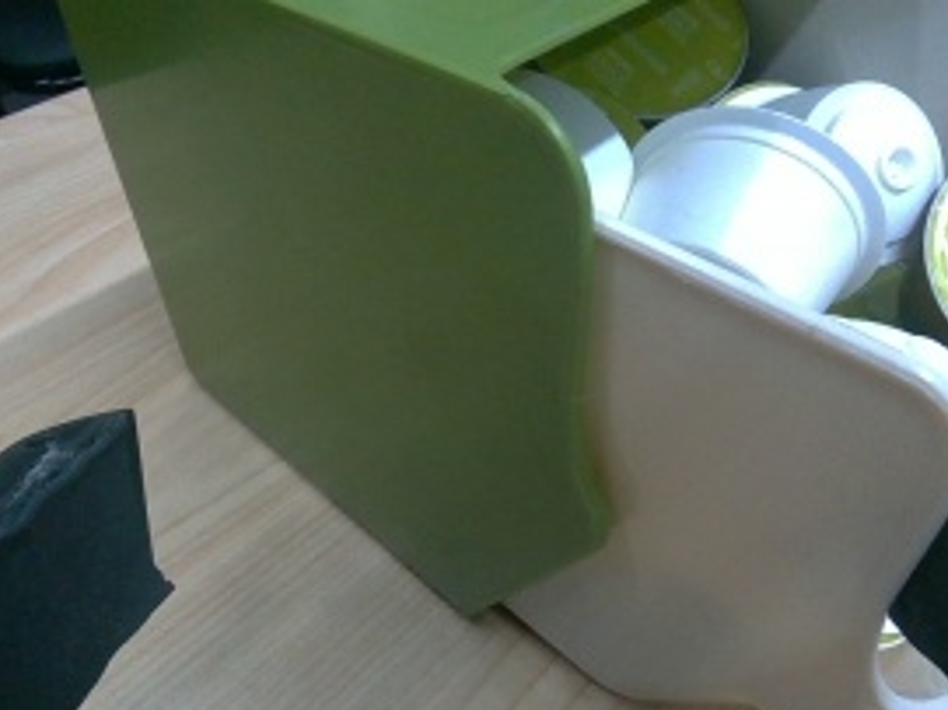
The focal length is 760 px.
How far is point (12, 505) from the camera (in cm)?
6.7
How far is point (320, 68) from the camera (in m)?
0.108
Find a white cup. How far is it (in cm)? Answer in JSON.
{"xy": [753, 190], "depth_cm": 14.1}
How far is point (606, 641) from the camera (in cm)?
15.1
